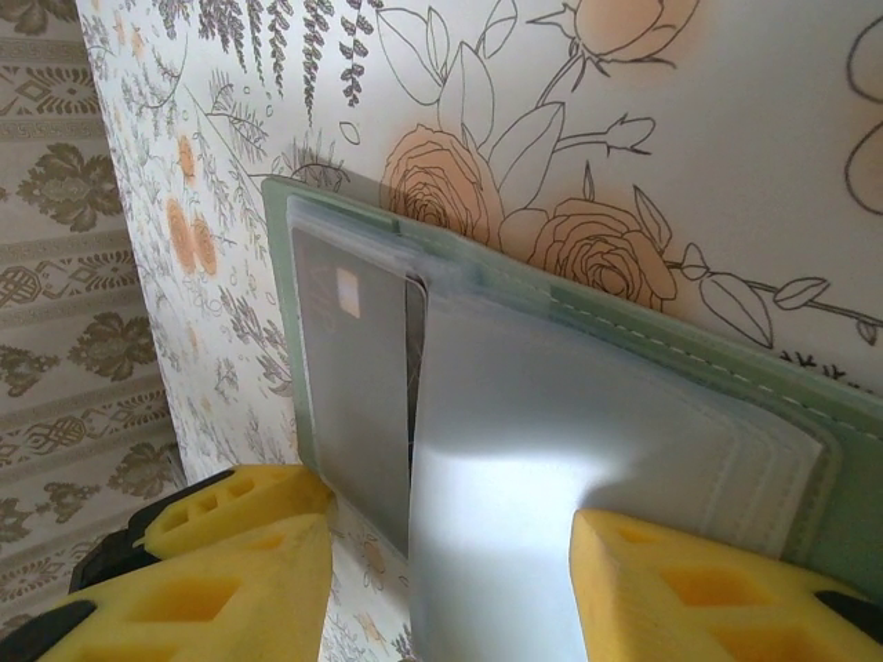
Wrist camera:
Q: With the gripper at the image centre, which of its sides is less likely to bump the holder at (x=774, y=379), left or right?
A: left
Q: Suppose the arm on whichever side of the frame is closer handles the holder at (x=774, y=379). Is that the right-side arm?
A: yes
